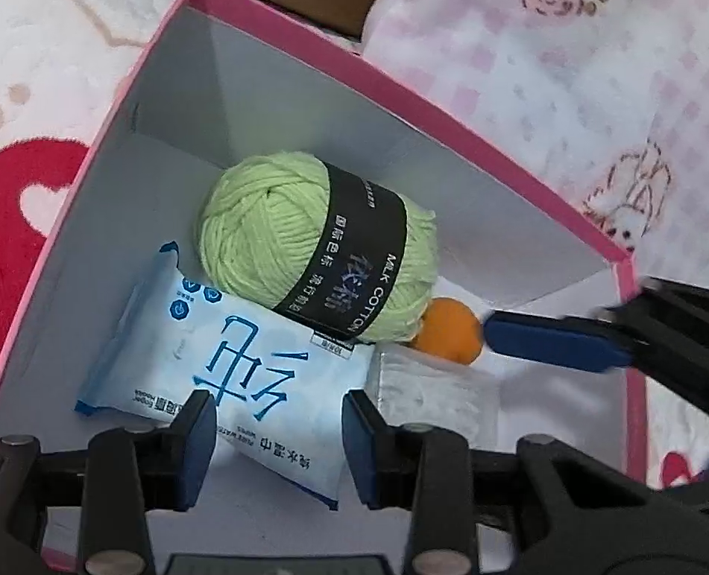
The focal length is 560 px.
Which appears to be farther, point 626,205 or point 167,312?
point 626,205

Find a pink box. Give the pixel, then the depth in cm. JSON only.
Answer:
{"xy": [306, 97], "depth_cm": 23.8}

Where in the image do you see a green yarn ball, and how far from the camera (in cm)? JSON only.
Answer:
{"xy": [268, 217], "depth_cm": 22.2}

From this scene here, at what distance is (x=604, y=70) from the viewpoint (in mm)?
300

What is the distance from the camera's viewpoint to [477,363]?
1.182 ft

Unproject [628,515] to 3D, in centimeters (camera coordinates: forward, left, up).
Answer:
(6.8, -4.0, -3.2)

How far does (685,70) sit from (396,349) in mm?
277

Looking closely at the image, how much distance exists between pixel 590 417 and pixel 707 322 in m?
0.135

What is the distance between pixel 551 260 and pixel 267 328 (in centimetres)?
18.4

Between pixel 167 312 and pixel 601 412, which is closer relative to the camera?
pixel 167 312

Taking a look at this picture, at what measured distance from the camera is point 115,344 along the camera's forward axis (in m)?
0.212

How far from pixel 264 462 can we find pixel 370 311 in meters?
0.080

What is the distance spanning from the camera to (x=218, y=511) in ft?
0.747

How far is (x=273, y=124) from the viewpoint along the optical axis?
10.03 inches

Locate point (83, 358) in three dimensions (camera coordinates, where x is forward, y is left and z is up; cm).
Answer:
(21.5, 11.4, -3.1)

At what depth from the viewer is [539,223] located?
0.970ft

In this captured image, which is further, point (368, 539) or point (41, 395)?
point (368, 539)

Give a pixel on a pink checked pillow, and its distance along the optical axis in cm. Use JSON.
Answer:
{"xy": [604, 1], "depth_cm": 27.1}

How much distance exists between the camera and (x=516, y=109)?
0.966ft

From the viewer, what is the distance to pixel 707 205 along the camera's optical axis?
0.381m

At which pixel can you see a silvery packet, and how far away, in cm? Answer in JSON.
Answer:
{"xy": [432, 404], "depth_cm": 28.6}
